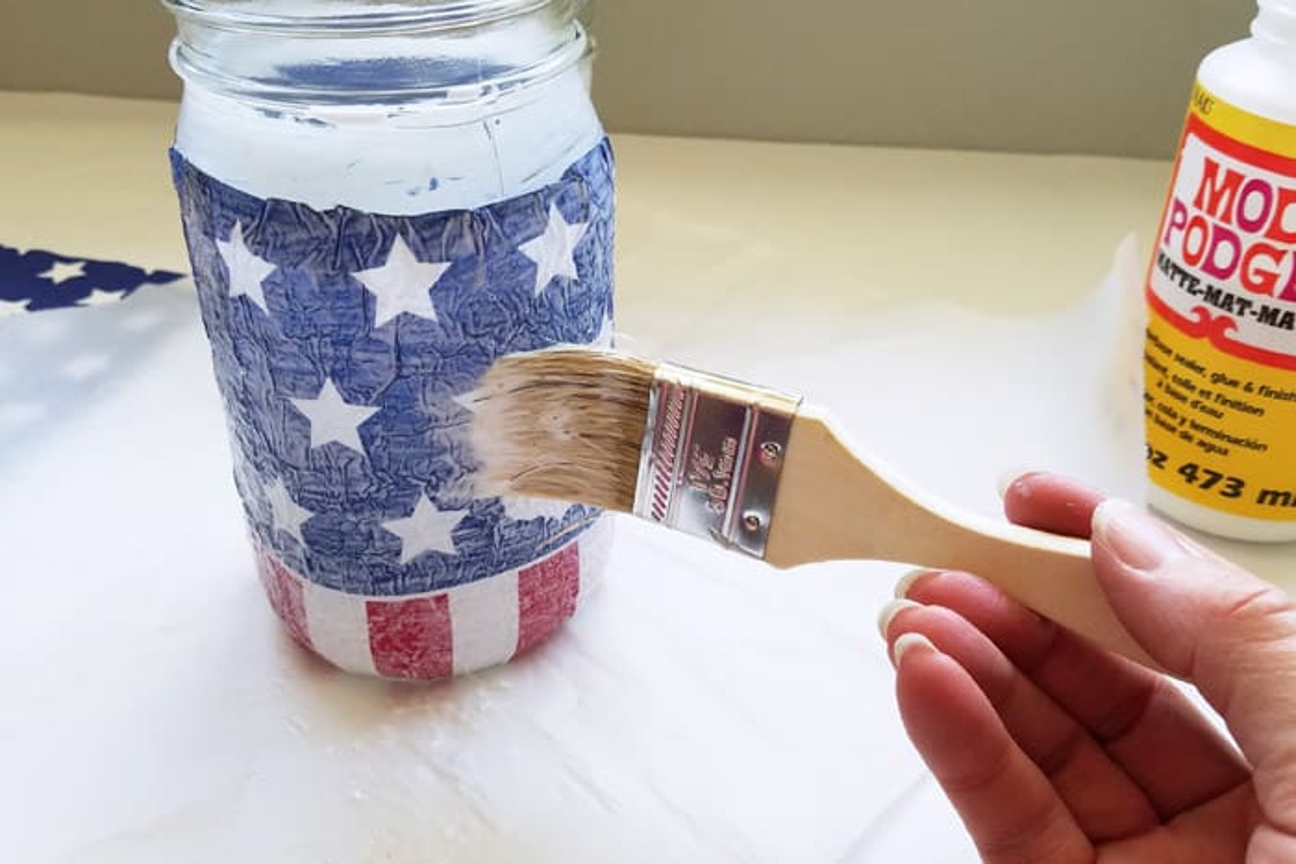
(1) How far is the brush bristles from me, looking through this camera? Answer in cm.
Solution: About 44.7 cm.
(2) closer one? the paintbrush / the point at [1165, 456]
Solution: The paintbrush is closest.
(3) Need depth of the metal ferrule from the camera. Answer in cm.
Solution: That's 42.7 cm.
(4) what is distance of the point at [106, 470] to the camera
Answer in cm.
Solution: About 57.8 cm from the camera.
